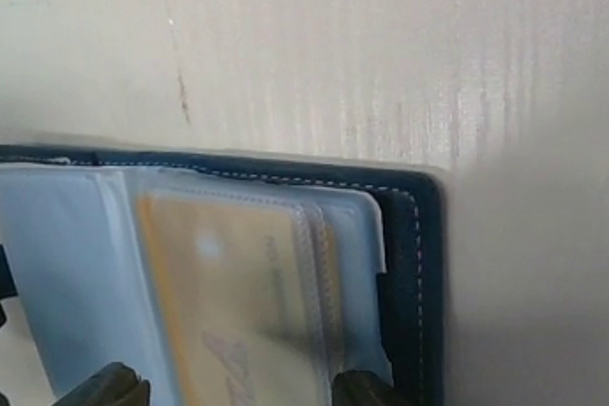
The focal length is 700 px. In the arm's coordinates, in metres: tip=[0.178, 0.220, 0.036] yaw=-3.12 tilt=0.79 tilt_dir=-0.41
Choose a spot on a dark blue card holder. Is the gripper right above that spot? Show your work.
Dark blue card holder: pixel (412, 196)
Where the gripper would land: (285, 346)
Offset right in the picture ~ 0.023 m
Offset up in the picture ~ 0.043 m
Picture right, in the arm's axes = (cos(yaw), sin(yaw)) = (cos(-3.12), sin(-3.12)) = (-1.000, -0.022)
Picture up, in the arm's axes = (-sin(yaw), cos(yaw)) = (0.022, -1.000)
Move = offset right * picture right + offset up * picture up = 0.023 * (-1.000, -0.022) + 0.043 * (0.022, -1.000) = (-0.022, -0.044) m
Target = tip + move = (0.178, 0.220) + (-0.022, -0.044) = (0.156, 0.176) m
Length of the move = sqrt((-0.022)**2 + (-0.044)**2) = 0.049 m
Lined up (within 0.02 m)? 0.049 >= 0.02, so no
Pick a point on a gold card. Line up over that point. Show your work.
Gold card: pixel (230, 262)
Where the gripper would land: (285, 346)
Offset right in the picture ~ -0.017 m
Offset up in the picture ~ 0.016 m
Picture right, in the arm's axes = (cos(yaw), sin(yaw)) = (cos(-3.12), sin(-3.12)) = (-1.000, -0.022)
Picture up, in the arm's axes = (-sin(yaw), cos(yaw)) = (0.022, -1.000)
Move = offset right * picture right + offset up * picture up = -0.017 * (-1.000, -0.022) + 0.016 * (0.022, -1.000) = (0.017, -0.016) m
Target = tip + move = (0.178, 0.220) + (0.017, -0.016) = (0.195, 0.204) m
Length of the move = sqrt(0.017**2 + (-0.016)**2) = 0.023 m
Lined up already (within 0.02 m)? 0.023 >= 0.02, so no
